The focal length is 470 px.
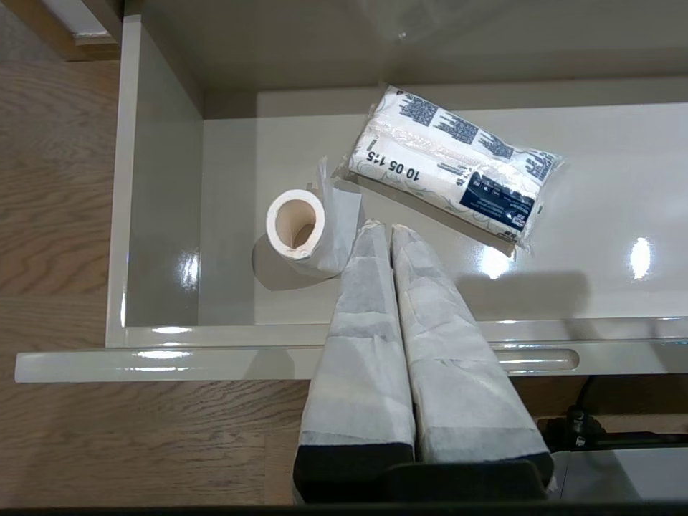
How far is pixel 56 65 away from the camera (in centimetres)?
104.7

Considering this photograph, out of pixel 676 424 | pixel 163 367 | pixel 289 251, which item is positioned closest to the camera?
pixel 163 367

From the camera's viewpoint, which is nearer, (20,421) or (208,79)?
(208,79)

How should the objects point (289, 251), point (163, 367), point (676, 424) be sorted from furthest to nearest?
point (676, 424), point (289, 251), point (163, 367)

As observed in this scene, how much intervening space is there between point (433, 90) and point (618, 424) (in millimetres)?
696

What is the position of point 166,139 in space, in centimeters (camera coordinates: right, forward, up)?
(-16.7, 43.8, 11.1)

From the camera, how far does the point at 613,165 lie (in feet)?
1.705

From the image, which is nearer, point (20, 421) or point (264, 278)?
point (264, 278)

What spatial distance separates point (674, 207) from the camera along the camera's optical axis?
0.508m

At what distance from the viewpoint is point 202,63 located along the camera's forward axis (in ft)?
1.607

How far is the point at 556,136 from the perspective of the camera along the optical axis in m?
0.528

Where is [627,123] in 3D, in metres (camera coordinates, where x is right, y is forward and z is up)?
(0.321, 0.527, 0.152)

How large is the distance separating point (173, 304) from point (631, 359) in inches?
14.73

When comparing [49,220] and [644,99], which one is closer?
[644,99]

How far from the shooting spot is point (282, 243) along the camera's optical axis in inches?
16.31

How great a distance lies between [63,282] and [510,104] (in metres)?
0.898

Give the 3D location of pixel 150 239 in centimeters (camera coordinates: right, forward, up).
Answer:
(-16.6, 39.9, 1.6)

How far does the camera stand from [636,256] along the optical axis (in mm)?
500

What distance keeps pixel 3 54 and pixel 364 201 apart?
103.6 cm

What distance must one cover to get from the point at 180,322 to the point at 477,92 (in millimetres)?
414

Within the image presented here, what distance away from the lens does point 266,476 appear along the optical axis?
0.860 meters

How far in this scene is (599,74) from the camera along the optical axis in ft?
1.717

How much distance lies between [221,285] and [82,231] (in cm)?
62.0
